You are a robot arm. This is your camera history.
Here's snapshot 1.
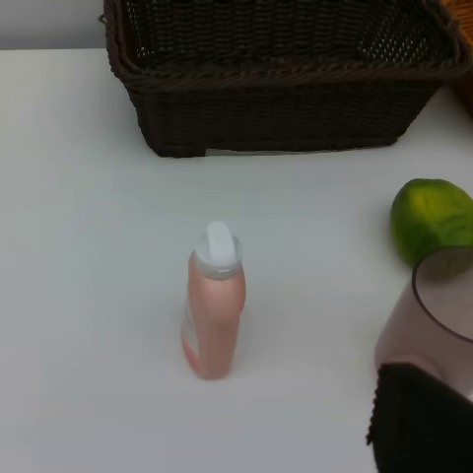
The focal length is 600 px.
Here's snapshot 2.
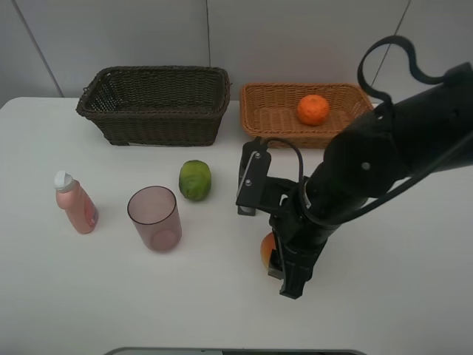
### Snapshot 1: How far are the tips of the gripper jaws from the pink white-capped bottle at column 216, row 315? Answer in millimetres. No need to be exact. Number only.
223

